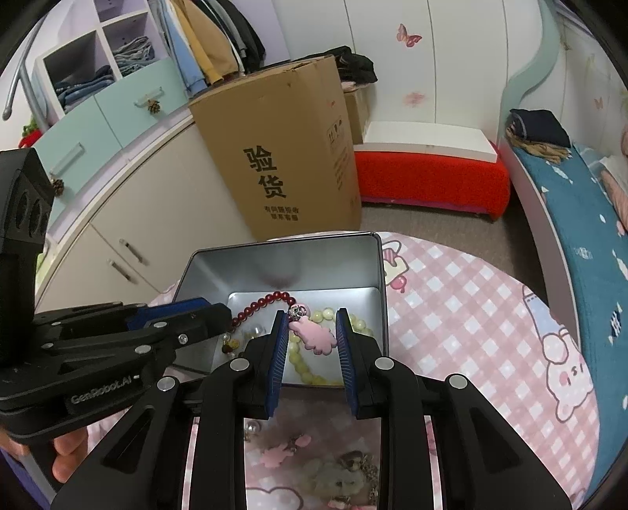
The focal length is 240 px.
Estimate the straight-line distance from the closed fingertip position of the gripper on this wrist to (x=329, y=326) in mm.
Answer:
61

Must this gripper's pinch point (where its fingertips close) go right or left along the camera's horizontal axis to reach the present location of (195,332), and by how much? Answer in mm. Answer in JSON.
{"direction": "left", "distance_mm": 60}

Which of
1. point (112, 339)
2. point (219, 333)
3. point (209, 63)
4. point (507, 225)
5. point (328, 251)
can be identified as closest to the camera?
point (112, 339)

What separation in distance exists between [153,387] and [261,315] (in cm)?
15.0

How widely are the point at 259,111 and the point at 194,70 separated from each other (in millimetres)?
419

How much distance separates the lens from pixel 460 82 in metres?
0.80

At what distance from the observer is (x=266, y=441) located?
0.464 ft

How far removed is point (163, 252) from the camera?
713mm

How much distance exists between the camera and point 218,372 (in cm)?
7.3

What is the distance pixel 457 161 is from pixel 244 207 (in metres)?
0.97

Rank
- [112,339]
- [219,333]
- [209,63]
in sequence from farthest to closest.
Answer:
[209,63], [219,333], [112,339]

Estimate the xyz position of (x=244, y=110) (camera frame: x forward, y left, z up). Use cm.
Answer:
(60.9, 19.7, 45.1)

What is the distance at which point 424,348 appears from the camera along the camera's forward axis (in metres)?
0.16

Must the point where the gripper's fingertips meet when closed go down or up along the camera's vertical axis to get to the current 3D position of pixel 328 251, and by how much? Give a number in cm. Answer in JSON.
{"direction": "up", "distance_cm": 4.3}

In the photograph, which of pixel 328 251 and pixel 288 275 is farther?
pixel 288 275

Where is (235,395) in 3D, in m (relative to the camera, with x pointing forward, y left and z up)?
(0.066, 0.024, -0.042)

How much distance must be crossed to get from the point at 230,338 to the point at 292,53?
1.39 m

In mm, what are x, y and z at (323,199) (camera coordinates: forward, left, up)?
(840, -48, 216)

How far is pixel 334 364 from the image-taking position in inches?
6.54

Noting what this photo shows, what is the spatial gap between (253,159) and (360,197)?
64.5 cm

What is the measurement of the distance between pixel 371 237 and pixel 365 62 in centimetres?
108.4

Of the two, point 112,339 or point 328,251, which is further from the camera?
point 328,251

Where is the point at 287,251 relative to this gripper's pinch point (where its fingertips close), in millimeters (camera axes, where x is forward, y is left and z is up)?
(41, 17, 43)

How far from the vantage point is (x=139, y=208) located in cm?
59.7

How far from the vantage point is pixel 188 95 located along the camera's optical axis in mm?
719

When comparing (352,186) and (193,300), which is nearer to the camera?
(193,300)

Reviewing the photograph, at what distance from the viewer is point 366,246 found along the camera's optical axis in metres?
0.16
